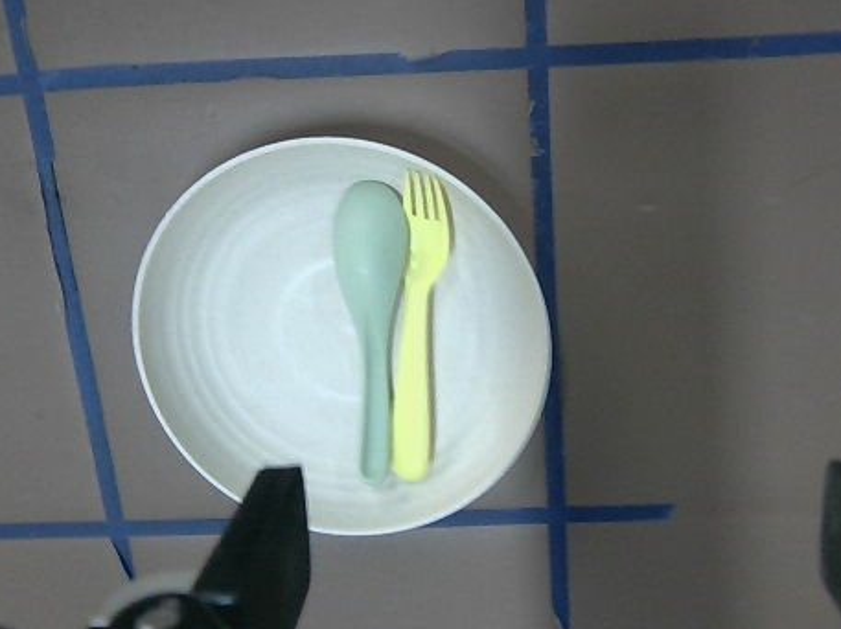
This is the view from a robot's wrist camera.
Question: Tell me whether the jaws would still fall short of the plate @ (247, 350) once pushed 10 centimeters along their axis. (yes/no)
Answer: Yes

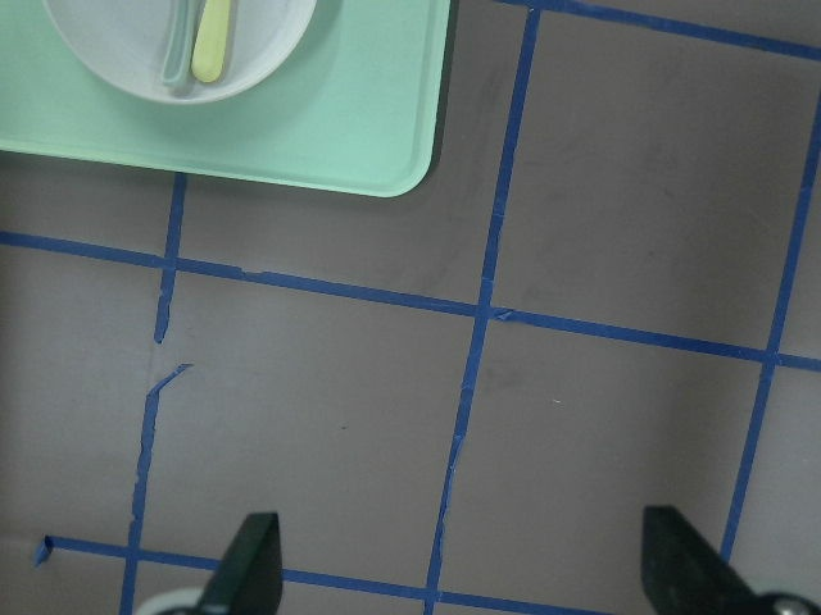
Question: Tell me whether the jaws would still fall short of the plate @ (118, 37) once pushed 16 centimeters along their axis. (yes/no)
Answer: Yes

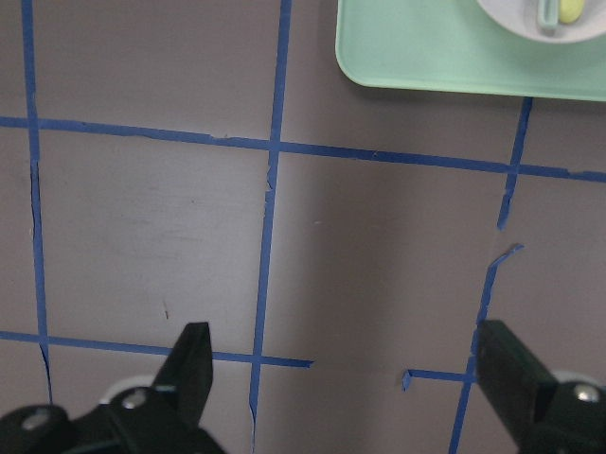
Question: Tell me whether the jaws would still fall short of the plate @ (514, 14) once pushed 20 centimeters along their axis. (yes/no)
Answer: Yes

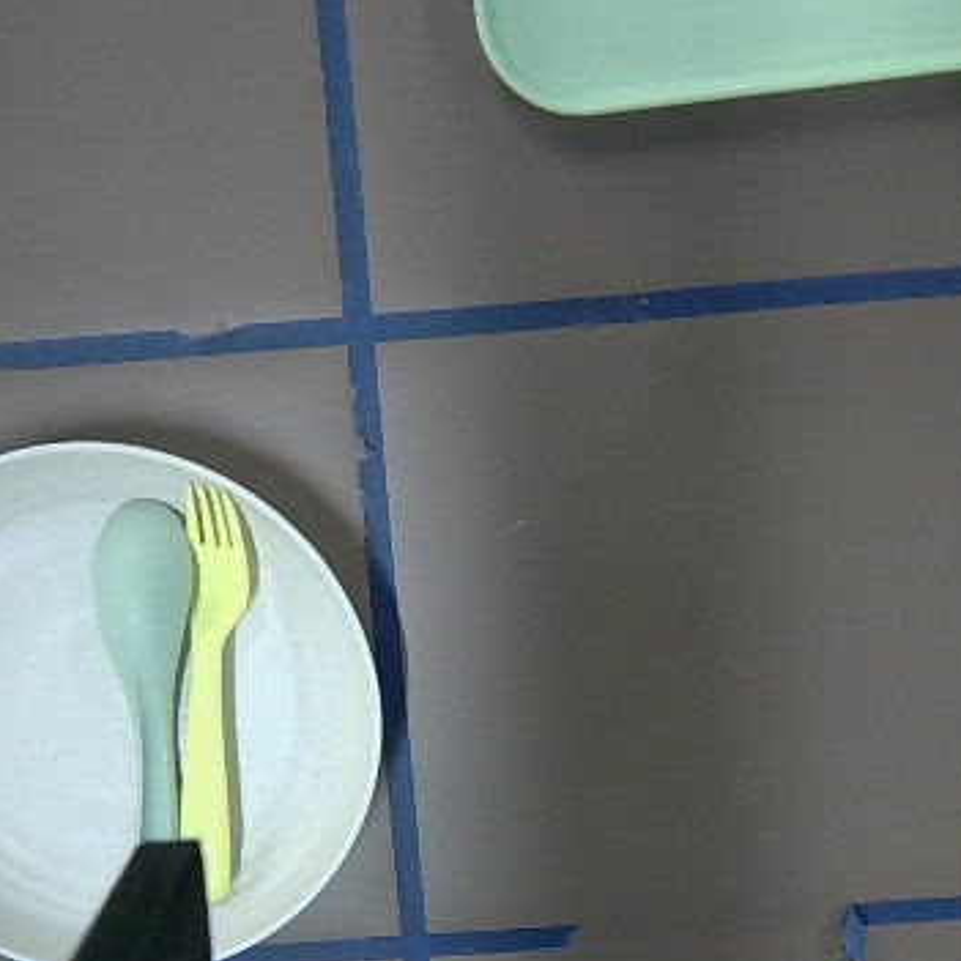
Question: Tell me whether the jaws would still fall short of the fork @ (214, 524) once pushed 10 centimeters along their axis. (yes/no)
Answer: Yes

